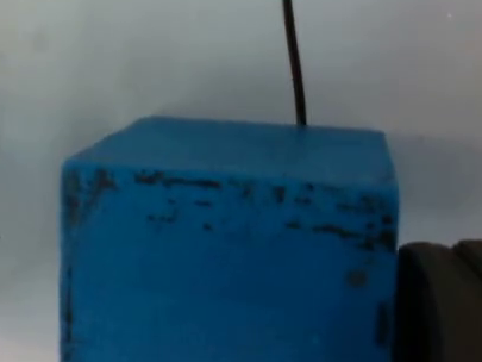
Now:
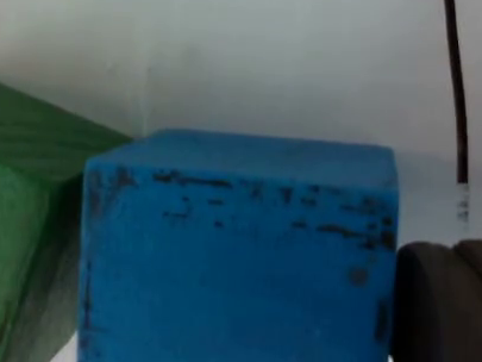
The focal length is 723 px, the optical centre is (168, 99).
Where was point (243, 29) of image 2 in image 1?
[91, 12]
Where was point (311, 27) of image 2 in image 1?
[156, 10]
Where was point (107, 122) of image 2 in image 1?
out of view
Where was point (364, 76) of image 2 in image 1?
[209, 58]
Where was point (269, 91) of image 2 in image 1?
[119, 75]
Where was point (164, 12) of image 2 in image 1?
out of view
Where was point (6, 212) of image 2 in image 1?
out of view
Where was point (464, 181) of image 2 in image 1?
hidden
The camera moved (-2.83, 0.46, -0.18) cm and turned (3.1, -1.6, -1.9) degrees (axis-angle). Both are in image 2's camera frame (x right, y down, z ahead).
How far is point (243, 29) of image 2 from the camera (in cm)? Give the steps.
Same point in image 1: (91, 12)
Lens distortion: small
With the camera's turn undone = (91, 12) rotated by (-3.1, 1.6, 1.9) degrees = (114, 49)
Shift in x = 114 - 243 = -129 px
Pixels from centre = 114 - 168 = -54 px
Depth = (focal length * move right - pixels from centre * move ahead) / shift = (723 * (-2.83) - (-54) * (-0.18)) / (-129) = (-2046.09 - 9.72) / (-129) = -2055.81 / (-129) = 15.9 cm
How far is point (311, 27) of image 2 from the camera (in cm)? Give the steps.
Same point in image 1: (156, 10)
Lens distortion: small
With the camera's turn undone = (156, 10) rotated by (-3.1, 1.6, 1.9) degrees = (178, 49)
Shift in x = 178 - 311 = -133 px
Pixels from centre = 178 - 168 = 10 px
Depth = (focal length * move right - pixels from centre * move ahead) / shift = (723 * (-2.83) - 10 * (-0.18)) / (-133) = (-2046.09 - (-1.8)) / (-133) = -2044.29 / (-133) = 15.4 cm
